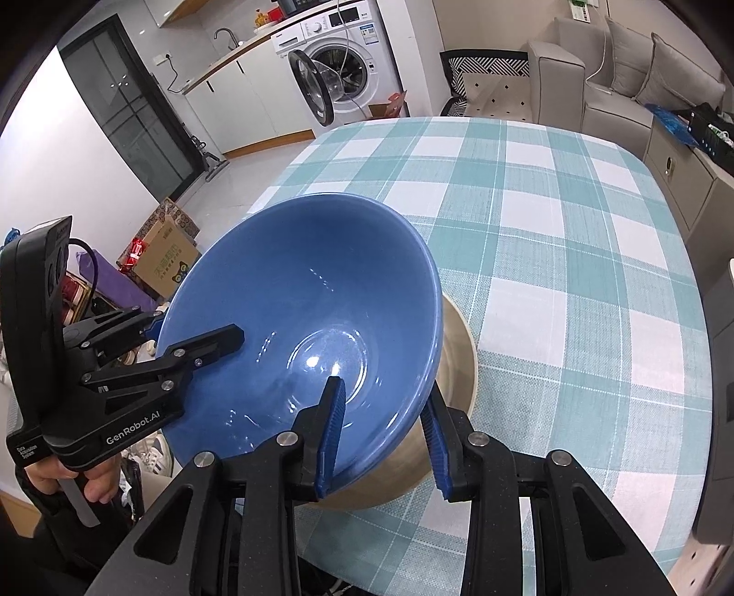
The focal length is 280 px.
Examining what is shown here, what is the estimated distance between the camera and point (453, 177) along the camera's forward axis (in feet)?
1.060

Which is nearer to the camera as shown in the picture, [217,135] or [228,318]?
[228,318]

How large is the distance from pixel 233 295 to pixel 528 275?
243mm

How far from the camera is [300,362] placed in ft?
0.607

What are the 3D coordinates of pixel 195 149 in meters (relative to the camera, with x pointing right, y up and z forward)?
(-1.494, 1.363, 1.610)

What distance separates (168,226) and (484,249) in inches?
52.58

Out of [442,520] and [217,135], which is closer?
[442,520]

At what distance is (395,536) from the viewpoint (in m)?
0.155

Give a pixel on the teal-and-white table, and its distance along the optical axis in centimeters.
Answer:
[550,229], 24.8 centimeters

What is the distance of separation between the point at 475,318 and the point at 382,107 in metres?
1.322

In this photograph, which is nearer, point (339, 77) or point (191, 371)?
point (191, 371)

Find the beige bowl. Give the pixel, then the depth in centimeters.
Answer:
(453, 348), 18.9 centimeters

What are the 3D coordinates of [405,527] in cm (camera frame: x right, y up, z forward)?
(1.8, -14.8, 15.8)

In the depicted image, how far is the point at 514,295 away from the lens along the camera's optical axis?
22.5 cm

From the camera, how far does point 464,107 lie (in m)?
1.300

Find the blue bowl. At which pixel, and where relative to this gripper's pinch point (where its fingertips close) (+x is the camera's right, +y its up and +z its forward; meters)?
(298, 284), offset (-0.055, 0.058, 0.054)

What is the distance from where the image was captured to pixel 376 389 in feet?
0.498

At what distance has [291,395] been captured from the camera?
0.173 meters

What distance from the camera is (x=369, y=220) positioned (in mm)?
141
